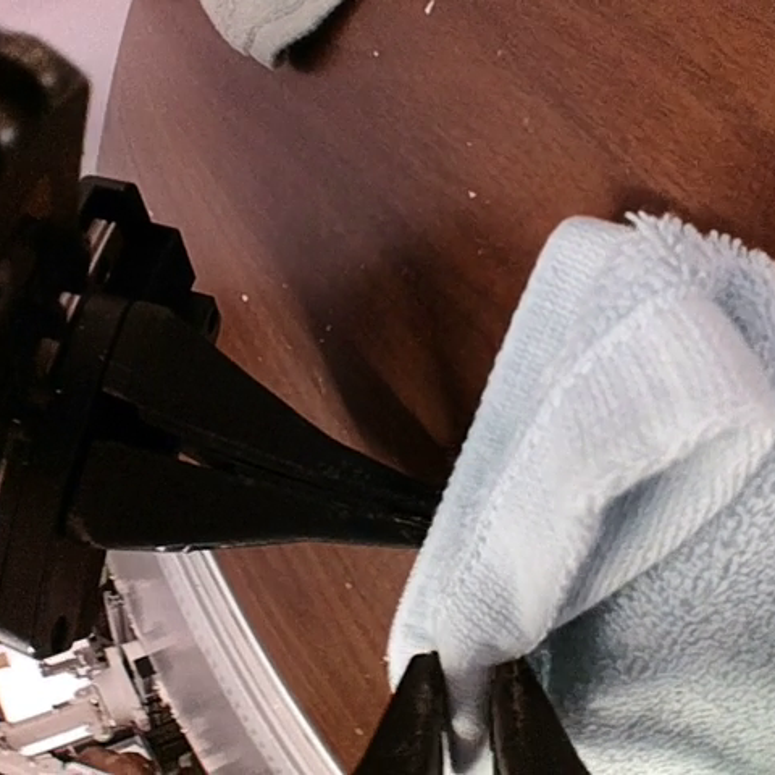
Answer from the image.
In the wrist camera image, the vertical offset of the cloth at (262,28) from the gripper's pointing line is 134 mm up.
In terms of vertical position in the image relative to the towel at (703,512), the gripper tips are further down.
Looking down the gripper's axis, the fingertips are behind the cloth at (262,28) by 113 mm.
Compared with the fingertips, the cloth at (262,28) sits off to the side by 65 mm to the left.
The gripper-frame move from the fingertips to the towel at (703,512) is 33 mm to the right, 41 mm up and 4 mm back.
